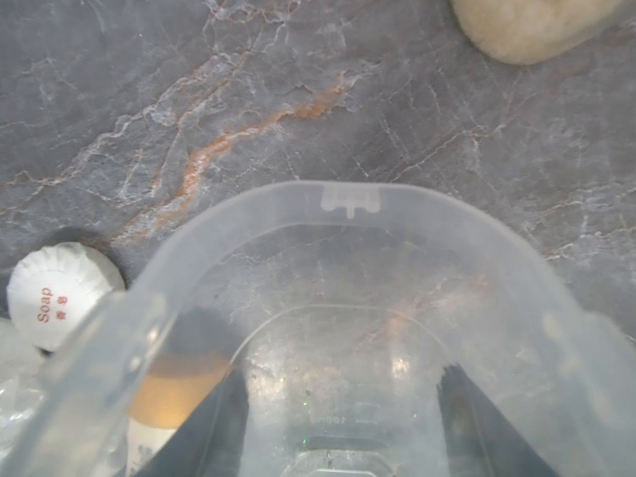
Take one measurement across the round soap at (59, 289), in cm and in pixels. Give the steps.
Physical size: about 3.4 cm
Edge pixels: (28, 254), (83, 317)
Size in pixels = sqrt((83 - 28)^2 + (317 - 254)^2) = 84 px
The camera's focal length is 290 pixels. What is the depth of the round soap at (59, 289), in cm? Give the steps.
Depth = focal length * physical size / size in pixels = 290 * 3.4 / 84 = 11.7 cm
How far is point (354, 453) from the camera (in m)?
0.146
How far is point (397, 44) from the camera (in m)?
0.125
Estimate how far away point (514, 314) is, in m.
0.140
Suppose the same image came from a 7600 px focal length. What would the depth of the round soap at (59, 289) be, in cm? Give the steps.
Depth = focal length * physical size / size in pixels = 7600 * 3.4 / 84 = 307.6 cm
